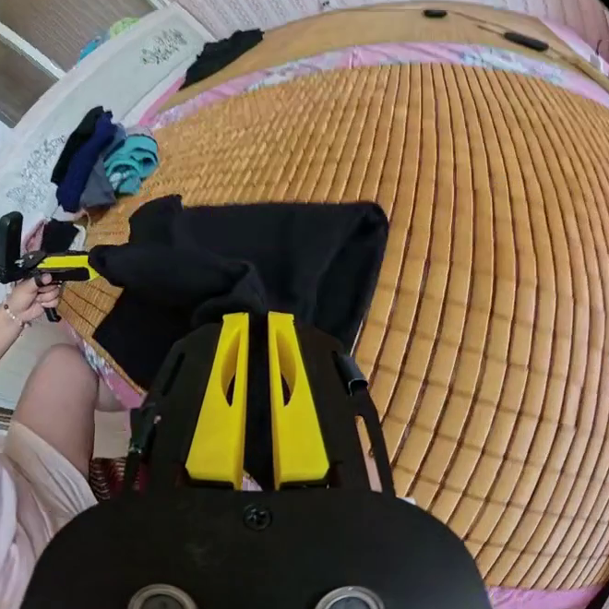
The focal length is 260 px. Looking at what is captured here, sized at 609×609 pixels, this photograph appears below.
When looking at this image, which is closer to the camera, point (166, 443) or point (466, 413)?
point (166, 443)

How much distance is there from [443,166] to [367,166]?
3.74 inches

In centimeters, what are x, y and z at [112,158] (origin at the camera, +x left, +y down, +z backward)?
(48.1, -39.3, -48.8)

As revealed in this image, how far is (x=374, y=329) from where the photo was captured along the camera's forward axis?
0.741ft

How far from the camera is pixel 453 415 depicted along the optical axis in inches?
7.01

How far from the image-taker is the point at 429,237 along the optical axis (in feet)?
0.792

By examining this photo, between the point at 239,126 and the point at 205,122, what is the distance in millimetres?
183

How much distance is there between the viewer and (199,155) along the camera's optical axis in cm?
48.3

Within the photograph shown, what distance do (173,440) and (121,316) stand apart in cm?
39.3

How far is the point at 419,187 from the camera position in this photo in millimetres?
266

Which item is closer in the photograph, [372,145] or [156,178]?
[372,145]

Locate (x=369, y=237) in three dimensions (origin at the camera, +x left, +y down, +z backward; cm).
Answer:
(-6.5, -6.5, -24.8)

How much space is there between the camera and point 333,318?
0.754 feet

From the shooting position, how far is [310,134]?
37.3 centimetres

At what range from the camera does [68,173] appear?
1.468ft

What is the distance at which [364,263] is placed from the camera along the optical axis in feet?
0.785

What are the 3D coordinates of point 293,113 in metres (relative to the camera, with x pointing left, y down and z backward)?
(0.006, -0.359, -0.417)

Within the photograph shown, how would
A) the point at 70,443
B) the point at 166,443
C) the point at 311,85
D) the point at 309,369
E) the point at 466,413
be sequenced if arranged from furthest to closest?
the point at 311,85 > the point at 70,443 > the point at 466,413 > the point at 309,369 > the point at 166,443

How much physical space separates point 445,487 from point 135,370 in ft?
1.237

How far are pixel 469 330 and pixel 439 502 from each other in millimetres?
139

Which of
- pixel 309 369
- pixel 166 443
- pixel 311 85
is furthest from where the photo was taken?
pixel 311 85

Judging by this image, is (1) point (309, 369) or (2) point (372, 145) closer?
(1) point (309, 369)

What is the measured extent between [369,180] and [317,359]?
0.275m
